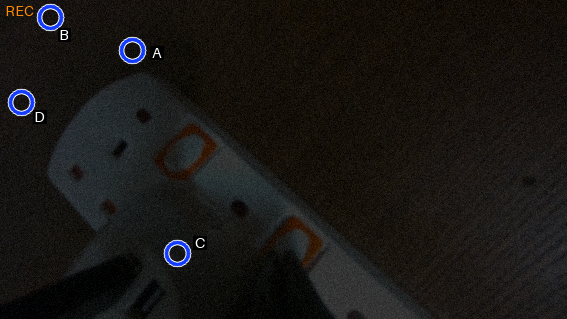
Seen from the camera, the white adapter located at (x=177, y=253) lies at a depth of 7.7 cm.
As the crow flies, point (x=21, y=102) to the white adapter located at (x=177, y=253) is 16.5 cm.
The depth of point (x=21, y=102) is 16.8 cm.
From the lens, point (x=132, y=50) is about 14.8 cm away.
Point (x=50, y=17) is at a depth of 16.3 cm.
